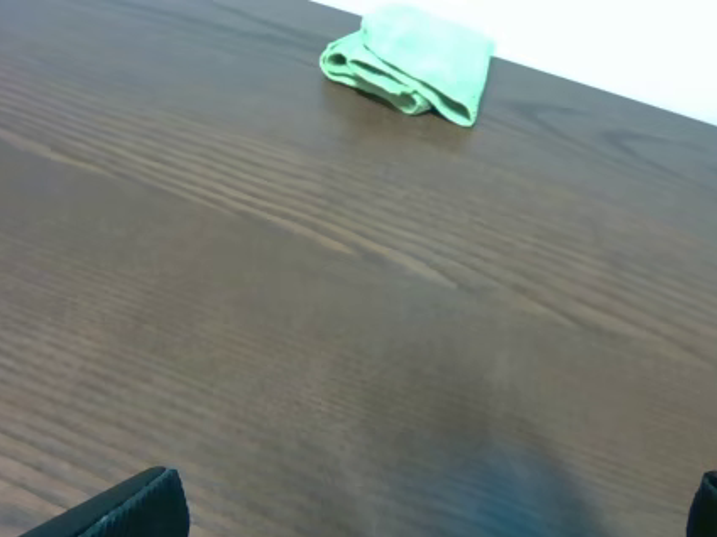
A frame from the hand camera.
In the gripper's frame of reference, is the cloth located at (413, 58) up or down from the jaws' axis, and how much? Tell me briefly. 0.057 m up relative to the gripper axis.
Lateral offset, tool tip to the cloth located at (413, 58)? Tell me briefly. About 0.017 m left.
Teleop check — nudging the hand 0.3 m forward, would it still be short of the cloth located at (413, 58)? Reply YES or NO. YES
